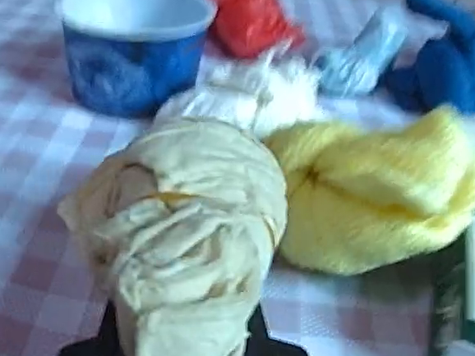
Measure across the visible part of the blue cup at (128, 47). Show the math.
True size ≈ 7.1 cm
Opposite edges: (66, 59), (207, 32)
Apparent size = √((207 - 66)² + (59 - 32)²) = 144 px
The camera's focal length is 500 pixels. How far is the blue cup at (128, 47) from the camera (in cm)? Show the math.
Distance from the camera = focal length × true size / apparent size = 500 × 7.1 / 144 = 24.7 cm
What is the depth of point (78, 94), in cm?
25.9
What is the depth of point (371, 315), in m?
0.167
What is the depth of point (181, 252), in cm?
10.3
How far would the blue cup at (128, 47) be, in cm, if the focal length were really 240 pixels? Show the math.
Distance from the camera = focal length × true size / apparent size = 240 × 7.1 / 144 = 11.8 cm
